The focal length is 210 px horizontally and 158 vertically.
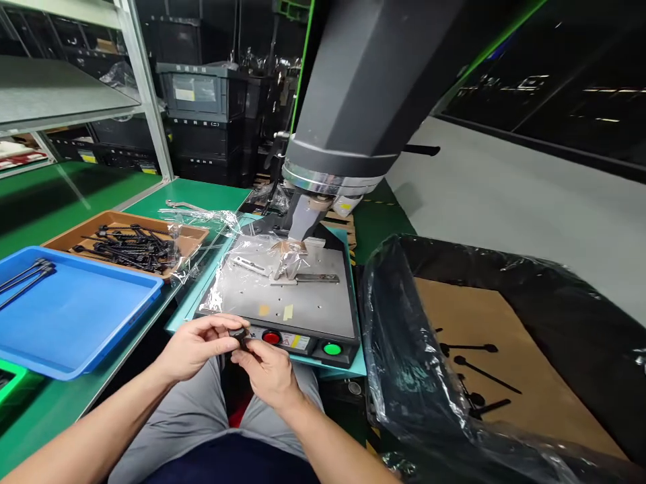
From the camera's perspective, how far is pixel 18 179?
0.540 m

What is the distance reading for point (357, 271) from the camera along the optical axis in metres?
0.995

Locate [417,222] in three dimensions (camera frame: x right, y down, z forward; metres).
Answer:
(0.960, -0.287, 2.738)

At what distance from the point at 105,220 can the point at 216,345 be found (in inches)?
26.52

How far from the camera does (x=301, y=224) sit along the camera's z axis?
407 millimetres

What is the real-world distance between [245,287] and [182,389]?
1.029 feet

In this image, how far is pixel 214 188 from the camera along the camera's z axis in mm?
1042

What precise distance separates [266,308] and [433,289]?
64.6cm

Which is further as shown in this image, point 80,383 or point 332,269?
point 332,269

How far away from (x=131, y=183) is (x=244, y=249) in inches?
48.89

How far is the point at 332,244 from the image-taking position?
2.643ft

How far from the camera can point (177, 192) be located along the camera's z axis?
3.101ft

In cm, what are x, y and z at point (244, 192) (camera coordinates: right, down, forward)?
(-42.8, -36.9, 111.5)

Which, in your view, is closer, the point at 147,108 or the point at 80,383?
the point at 80,383

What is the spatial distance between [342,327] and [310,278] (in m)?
0.171

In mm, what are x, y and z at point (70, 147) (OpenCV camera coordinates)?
(-1780, -932, 1045)

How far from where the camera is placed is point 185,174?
1297mm

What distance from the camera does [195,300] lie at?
0.507m

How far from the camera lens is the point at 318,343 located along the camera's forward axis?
0.517m

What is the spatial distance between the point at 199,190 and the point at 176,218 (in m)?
0.529
